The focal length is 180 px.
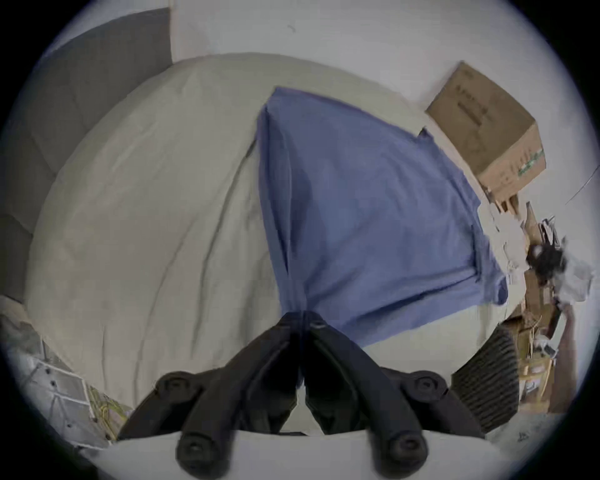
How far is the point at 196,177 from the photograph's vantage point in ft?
0.562

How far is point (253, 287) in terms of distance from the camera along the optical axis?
0.481 feet

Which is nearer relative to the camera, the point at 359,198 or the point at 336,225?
the point at 336,225

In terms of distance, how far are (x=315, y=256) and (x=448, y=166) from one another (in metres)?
0.526

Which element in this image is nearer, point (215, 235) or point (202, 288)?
point (202, 288)

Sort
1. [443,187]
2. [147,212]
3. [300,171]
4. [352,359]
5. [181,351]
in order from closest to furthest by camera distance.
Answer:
[352,359] < [181,351] < [147,212] < [300,171] < [443,187]

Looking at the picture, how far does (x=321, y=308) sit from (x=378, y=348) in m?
0.080

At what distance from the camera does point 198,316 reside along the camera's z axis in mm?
124

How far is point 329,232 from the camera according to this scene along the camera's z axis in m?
0.190

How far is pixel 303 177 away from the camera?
7.94 inches

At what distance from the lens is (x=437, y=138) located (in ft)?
1.644

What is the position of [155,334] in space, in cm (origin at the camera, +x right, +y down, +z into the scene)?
(-12.6, 8.1, 10.6)

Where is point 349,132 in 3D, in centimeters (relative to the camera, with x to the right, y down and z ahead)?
(9.0, -20.0, 28.0)

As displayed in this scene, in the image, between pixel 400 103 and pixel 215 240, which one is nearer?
pixel 215 240

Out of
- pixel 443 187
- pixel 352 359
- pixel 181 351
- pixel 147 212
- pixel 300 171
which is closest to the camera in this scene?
pixel 352 359

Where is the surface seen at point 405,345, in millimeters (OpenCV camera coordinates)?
(122, 121, 160)

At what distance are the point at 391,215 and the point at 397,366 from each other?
0.646 feet

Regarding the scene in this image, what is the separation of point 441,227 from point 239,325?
1.106 feet

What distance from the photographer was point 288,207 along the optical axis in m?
0.181

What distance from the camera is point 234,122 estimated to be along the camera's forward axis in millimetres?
221

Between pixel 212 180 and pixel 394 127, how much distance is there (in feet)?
1.480

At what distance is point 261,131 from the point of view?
0.699 feet

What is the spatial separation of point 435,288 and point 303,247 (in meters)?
0.195
